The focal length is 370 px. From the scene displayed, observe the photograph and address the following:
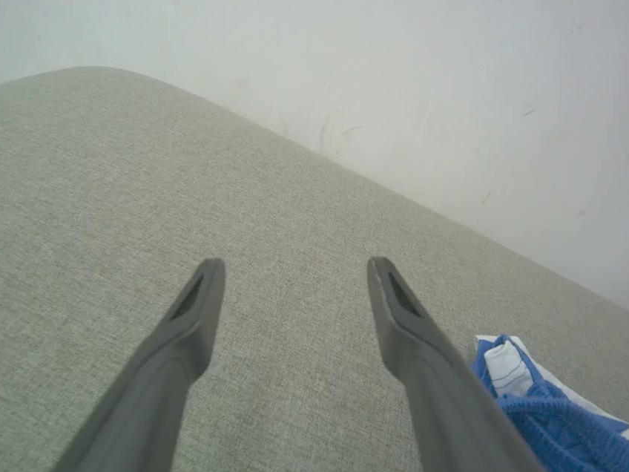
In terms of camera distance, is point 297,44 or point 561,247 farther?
point 561,247

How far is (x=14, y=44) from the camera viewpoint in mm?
596

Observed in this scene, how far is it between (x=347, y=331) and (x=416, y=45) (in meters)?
0.391

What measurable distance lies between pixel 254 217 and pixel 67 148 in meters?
0.150

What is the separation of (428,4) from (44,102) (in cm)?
42.3

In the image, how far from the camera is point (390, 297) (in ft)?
0.290

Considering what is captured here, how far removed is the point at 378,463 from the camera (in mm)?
177

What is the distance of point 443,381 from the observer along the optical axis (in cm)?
6.8

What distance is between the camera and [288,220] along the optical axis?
0.287m

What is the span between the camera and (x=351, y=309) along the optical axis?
0.238 meters

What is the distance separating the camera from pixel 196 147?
32.6 centimetres

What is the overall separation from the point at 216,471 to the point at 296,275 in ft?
0.385

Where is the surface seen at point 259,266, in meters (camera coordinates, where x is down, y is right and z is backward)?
(0.019, -0.036, -0.238)

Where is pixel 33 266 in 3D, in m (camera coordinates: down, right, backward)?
(0.016, -0.149, -0.189)

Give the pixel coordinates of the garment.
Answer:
(571, 433)

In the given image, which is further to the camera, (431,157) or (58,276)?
(431,157)

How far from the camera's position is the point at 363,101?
0.507 metres
